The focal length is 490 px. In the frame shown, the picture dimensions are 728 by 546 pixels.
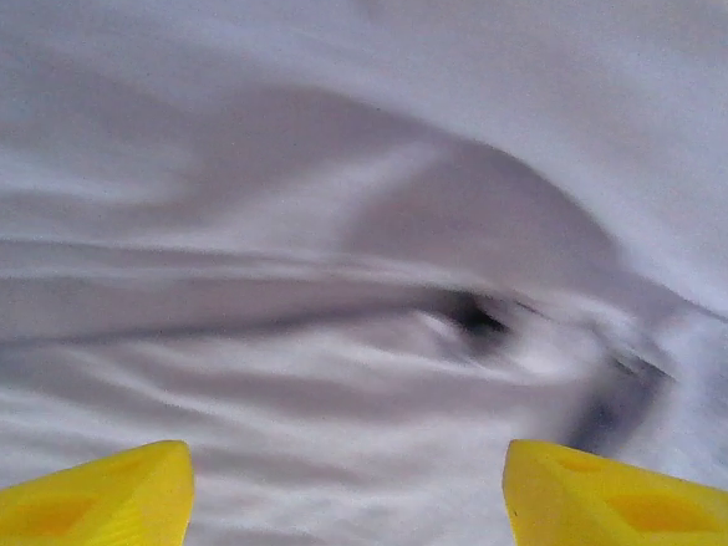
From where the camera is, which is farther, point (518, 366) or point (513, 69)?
point (518, 366)

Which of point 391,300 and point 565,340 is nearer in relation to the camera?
point 391,300

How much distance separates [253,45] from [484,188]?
0.07m

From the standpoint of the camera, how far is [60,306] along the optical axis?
0.371 feet

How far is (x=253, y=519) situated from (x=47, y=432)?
65mm

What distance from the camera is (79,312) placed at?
11.5 cm

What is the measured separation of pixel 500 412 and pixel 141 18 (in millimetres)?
151

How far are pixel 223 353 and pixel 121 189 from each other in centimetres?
4.9

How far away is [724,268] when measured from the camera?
0.578 feet

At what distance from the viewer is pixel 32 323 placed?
112 mm

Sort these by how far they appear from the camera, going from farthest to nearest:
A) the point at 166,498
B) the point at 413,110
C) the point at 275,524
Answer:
1. the point at 275,524
2. the point at 413,110
3. the point at 166,498

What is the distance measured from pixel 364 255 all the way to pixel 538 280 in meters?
0.06

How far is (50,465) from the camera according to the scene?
124 mm

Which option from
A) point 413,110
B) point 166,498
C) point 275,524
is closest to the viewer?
point 166,498

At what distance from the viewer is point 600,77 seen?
13.7cm

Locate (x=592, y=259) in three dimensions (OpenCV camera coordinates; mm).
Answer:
(72, -4, 157)

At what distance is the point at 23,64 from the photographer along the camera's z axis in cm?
9.7

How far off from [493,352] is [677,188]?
78mm

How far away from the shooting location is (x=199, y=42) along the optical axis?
10.5 centimetres

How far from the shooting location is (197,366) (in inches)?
5.05

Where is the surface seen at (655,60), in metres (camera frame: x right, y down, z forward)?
(0.082, -0.060, 0.141)

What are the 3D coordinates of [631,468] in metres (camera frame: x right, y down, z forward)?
(0.042, 0.030, 0.077)

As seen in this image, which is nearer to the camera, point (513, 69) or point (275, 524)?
point (513, 69)
